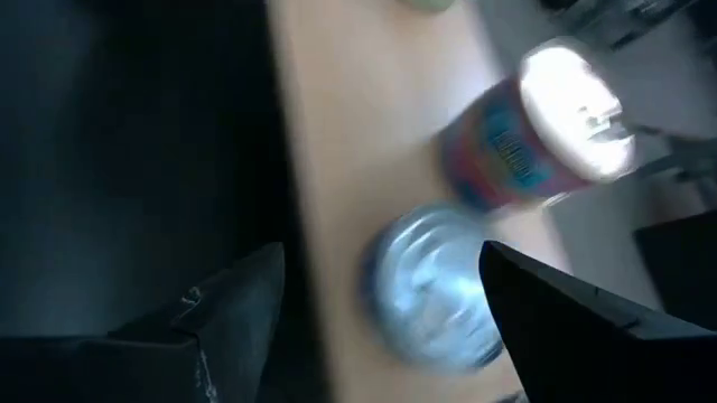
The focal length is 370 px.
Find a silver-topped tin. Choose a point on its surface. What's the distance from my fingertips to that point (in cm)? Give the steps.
Where the fingertips would meet: at (392, 260), depth ≈ 10.9 cm
Silver-topped tin: at (431, 284), depth ≈ 18.4 cm
Forward = object depth − fingertip depth = 18.4 − 10.9 = 7.5 cm
Right of the fingertips ≈ 2.7 cm
Down from the fingertips ≈ 2.5 cm
Straight-line distance = √(forward² + right² + down²) = √(7.5² + 2.7² + 2.5²) = 8.4 cm
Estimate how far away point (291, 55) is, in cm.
23.7
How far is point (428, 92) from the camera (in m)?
0.283
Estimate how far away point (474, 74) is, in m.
0.316
